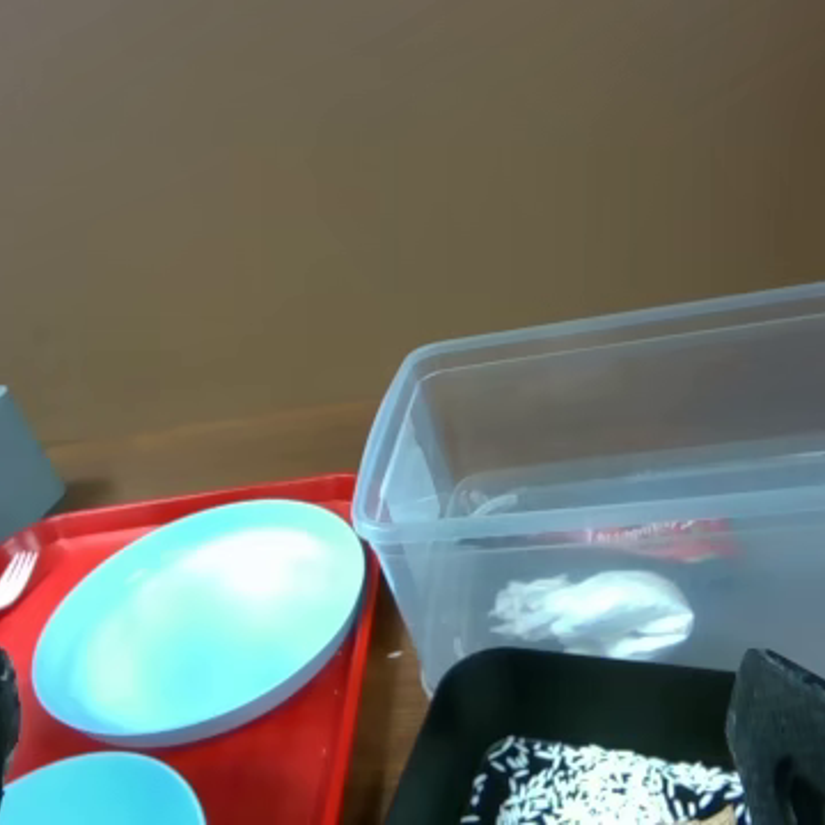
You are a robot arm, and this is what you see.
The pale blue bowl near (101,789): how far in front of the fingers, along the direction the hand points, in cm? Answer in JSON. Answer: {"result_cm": 12.2}
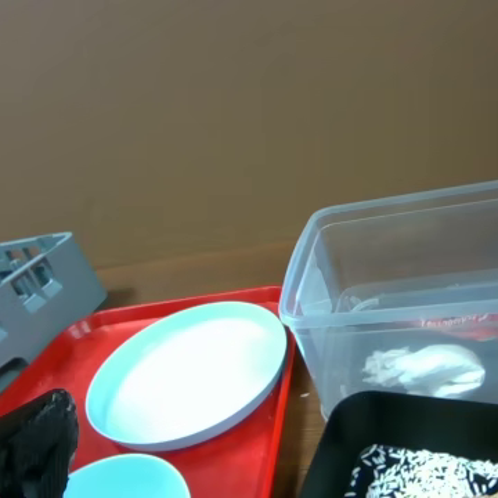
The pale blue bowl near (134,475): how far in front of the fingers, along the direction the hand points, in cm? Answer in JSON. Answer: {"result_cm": 12.3}
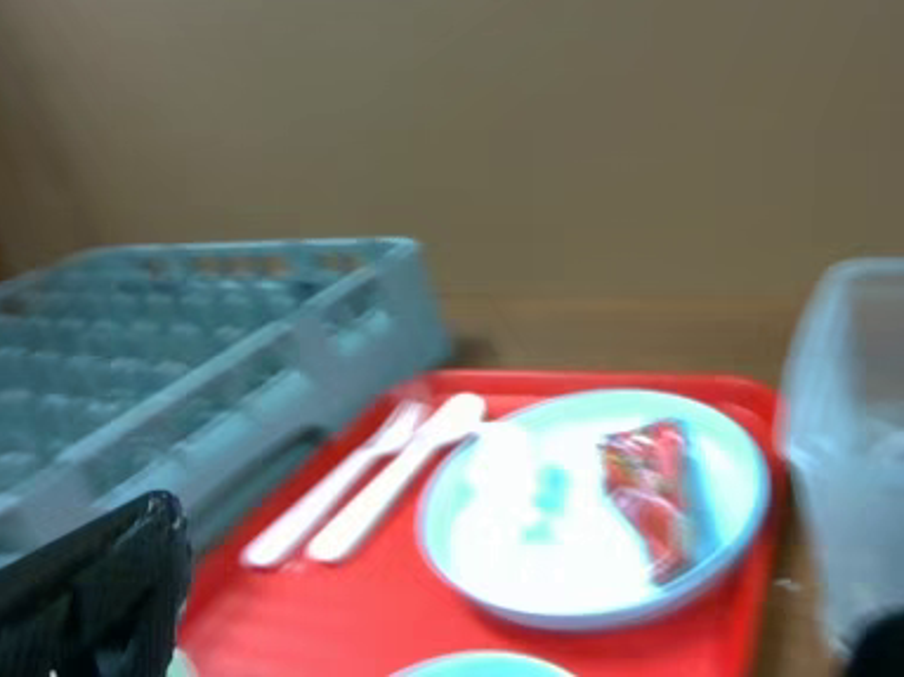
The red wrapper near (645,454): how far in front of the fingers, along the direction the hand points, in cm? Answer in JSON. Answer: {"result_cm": 28.3}
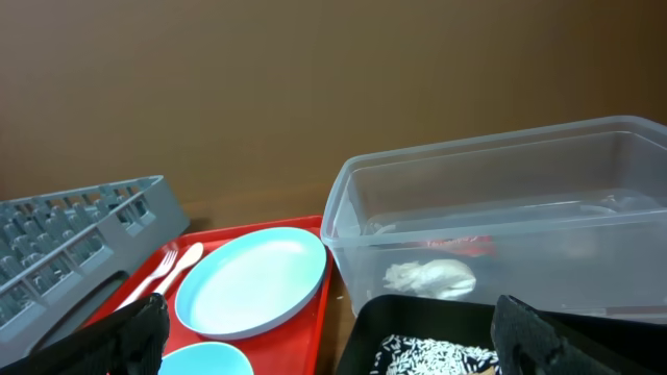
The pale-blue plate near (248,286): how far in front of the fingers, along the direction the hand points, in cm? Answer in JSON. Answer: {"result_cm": 24.7}
